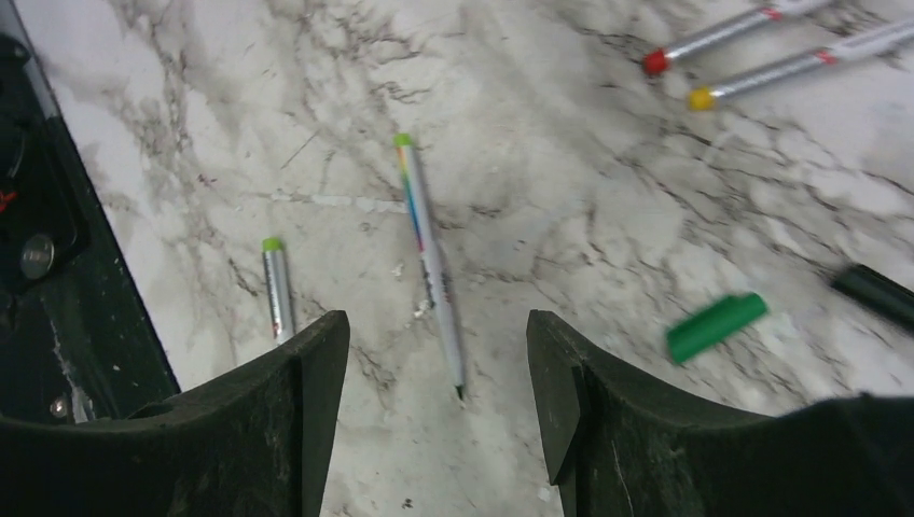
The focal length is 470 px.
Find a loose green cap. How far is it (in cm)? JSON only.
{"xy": [716, 325], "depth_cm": 18.7}
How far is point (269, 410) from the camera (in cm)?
8.5
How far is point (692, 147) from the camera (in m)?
0.208
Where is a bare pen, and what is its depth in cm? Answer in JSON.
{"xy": [428, 259], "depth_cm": 23.3}
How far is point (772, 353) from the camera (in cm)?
18.8
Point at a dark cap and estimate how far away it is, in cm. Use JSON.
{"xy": [873, 293], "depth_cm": 17.5}
